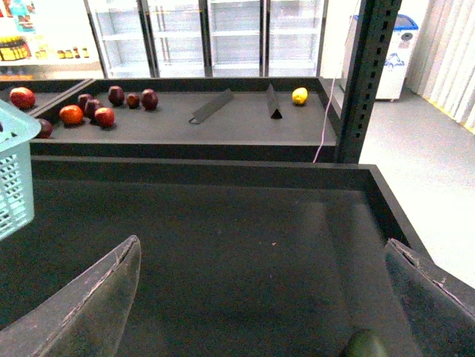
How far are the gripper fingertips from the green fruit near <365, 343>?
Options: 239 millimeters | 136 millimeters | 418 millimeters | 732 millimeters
418 millimeters
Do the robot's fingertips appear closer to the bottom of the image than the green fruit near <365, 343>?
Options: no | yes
no
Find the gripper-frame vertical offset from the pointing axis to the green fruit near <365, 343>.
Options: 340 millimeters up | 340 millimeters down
340 millimeters down
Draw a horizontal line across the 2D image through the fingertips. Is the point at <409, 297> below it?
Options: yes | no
yes
